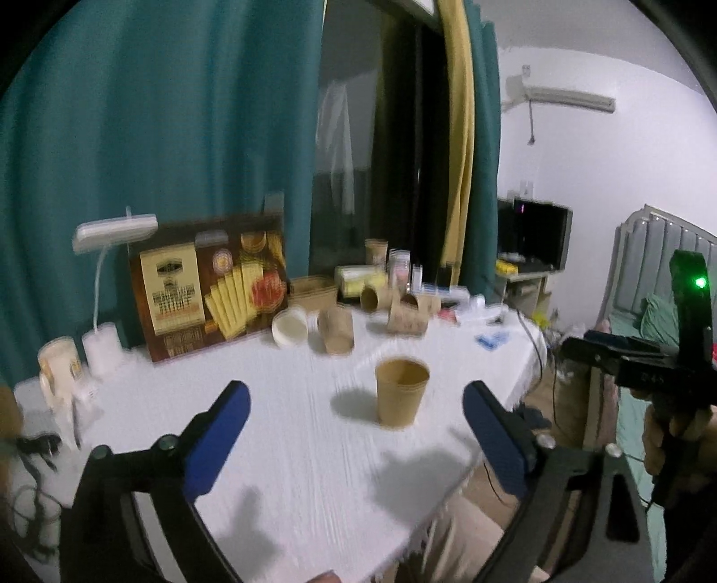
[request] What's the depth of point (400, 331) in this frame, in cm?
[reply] approximately 58.7 cm
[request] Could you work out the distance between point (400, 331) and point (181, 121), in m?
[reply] approximately 0.677 m
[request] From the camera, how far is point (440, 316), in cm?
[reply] approximately 69.2 cm
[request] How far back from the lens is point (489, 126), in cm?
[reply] approximately 99.5 cm
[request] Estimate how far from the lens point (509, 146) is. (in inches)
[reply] approximately 70.0 in
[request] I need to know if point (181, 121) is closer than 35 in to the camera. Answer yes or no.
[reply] yes
